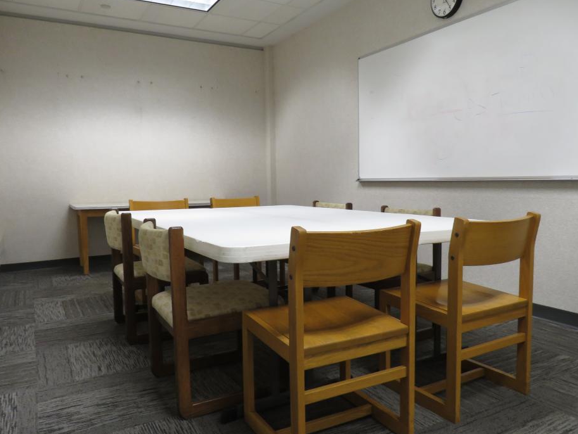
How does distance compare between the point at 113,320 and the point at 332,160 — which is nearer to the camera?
the point at 113,320

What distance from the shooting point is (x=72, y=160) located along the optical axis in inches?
195

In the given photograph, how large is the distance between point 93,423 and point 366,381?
41.7 inches

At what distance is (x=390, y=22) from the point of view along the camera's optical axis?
12.6 feet

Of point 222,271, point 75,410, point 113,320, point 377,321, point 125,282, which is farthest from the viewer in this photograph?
point 222,271

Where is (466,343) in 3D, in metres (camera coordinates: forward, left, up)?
(2.34, -0.94, -0.67)

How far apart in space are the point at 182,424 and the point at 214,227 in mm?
765

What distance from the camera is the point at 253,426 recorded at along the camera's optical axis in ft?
5.34

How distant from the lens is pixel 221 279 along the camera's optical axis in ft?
13.8

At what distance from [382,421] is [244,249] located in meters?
0.85

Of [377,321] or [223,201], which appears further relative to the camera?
[223,201]

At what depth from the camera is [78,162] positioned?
498 centimetres

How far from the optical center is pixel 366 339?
1.37 metres

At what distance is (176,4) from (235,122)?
5.46 feet

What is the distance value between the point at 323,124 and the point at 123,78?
2.27 m

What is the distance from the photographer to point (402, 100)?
12.4 ft

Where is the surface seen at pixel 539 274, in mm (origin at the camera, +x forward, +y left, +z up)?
(2767, -1568, -357)

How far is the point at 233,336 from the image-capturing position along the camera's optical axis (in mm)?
2690

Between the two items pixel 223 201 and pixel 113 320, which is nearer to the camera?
pixel 113 320

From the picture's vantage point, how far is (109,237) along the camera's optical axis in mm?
2777

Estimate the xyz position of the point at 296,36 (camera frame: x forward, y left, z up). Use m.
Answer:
(5.28, -0.09, 2.08)

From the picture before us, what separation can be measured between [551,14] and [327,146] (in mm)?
2552

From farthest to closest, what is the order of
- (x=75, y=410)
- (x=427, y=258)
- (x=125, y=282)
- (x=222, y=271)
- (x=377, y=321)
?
1. (x=222, y=271)
2. (x=427, y=258)
3. (x=125, y=282)
4. (x=75, y=410)
5. (x=377, y=321)
